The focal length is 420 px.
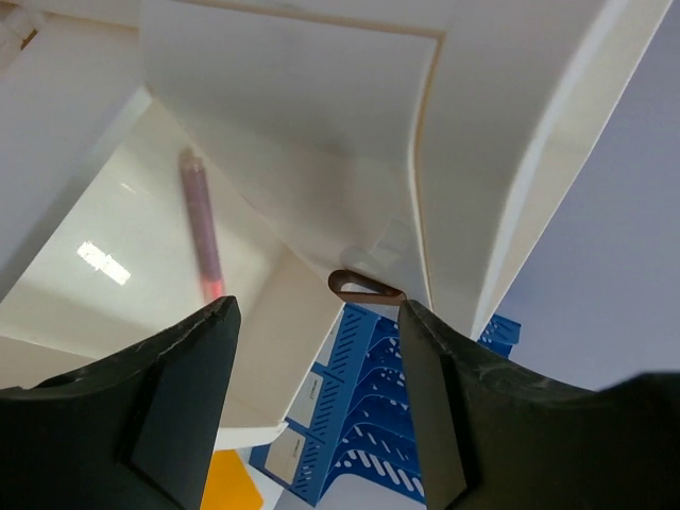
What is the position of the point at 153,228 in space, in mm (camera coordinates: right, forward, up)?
(-94, 220, 16)

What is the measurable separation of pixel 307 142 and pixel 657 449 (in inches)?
3.58

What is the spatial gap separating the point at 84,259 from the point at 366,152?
15.5cm

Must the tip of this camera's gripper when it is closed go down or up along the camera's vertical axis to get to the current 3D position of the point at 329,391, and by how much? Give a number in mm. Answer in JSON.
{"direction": "down", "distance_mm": 168}

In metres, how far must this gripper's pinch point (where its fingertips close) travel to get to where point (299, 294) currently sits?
0.184

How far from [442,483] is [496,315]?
65.7 cm

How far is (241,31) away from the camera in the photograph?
0.096 m

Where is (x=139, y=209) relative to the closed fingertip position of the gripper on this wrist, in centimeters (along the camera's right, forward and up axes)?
(-9.1, 5.8, 4.1)

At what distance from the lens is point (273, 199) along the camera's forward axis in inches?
5.94

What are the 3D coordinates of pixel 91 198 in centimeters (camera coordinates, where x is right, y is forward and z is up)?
(-10.8, 18.6, 2.7)

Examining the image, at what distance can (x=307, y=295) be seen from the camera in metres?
0.330

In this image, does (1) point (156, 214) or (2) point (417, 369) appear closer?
(2) point (417, 369)

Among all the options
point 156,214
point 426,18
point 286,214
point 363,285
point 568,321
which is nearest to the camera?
point 426,18

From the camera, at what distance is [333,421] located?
0.585 m

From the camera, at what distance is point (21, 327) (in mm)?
176

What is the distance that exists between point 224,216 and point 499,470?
8.78 inches

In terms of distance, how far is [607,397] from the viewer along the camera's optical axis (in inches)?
1.60

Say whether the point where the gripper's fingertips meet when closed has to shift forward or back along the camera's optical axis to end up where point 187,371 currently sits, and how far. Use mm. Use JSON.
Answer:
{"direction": "back", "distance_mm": 49}

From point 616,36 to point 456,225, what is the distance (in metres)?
0.204

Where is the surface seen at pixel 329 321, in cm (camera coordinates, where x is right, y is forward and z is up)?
(-0.2, 32.0, -4.8)

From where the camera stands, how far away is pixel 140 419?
77 millimetres

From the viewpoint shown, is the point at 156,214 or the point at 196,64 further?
the point at 156,214

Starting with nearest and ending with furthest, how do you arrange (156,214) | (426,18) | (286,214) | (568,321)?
(426,18), (286,214), (156,214), (568,321)

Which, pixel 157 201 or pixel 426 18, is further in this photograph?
pixel 157 201

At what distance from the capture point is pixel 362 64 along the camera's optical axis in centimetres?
8.7

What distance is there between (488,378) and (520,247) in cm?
26.0

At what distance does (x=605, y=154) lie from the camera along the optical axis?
516 millimetres
